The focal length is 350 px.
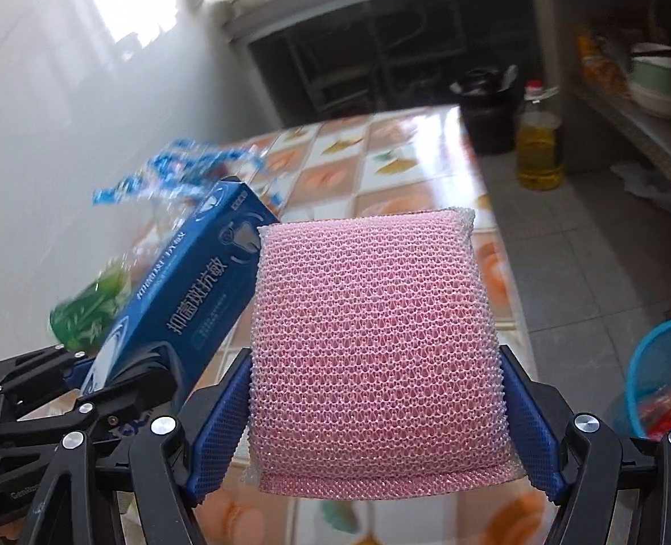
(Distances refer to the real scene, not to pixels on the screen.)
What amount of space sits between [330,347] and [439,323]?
3.3 centimetres

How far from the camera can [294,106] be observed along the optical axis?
1.35 m

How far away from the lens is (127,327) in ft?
0.49

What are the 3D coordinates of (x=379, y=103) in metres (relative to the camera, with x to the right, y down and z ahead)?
(0.186, -0.779, 1.471)

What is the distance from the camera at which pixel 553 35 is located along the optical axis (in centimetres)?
63.0

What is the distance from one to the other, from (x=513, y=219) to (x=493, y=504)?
0.91 meters

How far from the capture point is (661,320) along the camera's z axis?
0.51 metres

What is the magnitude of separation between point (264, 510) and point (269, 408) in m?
0.13

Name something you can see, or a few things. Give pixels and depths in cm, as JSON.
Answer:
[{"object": "pink sponge", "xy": [375, 346], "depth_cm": 9.9}, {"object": "counter", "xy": [403, 164], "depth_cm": 38.8}]

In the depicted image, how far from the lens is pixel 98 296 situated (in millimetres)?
346

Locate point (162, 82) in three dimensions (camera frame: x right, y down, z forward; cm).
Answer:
(-44.2, -45.9, 69.5)

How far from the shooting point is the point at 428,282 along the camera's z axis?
10.4 cm

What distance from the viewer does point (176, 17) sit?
2.353ft

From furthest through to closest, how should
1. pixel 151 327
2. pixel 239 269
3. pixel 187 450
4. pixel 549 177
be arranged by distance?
1. pixel 549 177
2. pixel 239 269
3. pixel 151 327
4. pixel 187 450

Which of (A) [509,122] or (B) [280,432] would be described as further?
(A) [509,122]

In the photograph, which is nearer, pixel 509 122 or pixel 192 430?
pixel 192 430

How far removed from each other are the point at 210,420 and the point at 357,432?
0.04 metres

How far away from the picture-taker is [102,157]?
1.772ft
